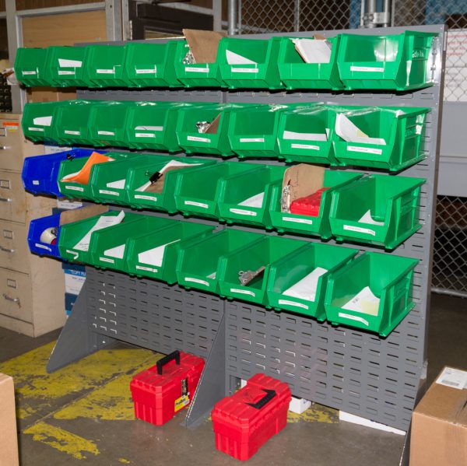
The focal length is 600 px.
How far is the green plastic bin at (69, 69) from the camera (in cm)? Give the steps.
Edges: (46, 67), (85, 67)
Actual span ≈ 20.4 cm
Span in the image = 85 − 46 = 39 px
Distance from the camera = focal length × actual span / span in the image = 600 × 20.4 / 39 = 313.8 cm
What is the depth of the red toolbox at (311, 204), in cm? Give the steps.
Edges: (290, 204), (328, 188)
Actual span ≈ 17.2 cm
Span in the image = √((328 − 290)² + (204 − 188)²) = 41 px
Distance from the camera = focal length × actual span / span in the image = 600 × 17.2 / 41 = 251.7 cm
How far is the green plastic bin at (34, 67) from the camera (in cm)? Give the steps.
Edges: (31, 47), (31, 87)
Actual span ≈ 21.5 cm
Span in the image = 87 − 47 = 40 px
Distance from the camera = focal length × actual span / span in the image = 600 × 21.5 / 40 = 322.5 cm
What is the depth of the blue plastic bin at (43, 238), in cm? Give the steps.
Edges: (55, 212), (55, 258)
Actual span ≈ 26.5 cm
Span in the image = 258 − 212 = 46 px
Distance from the camera = focal length × actual span / span in the image = 600 × 26.5 / 46 = 345.7 cm
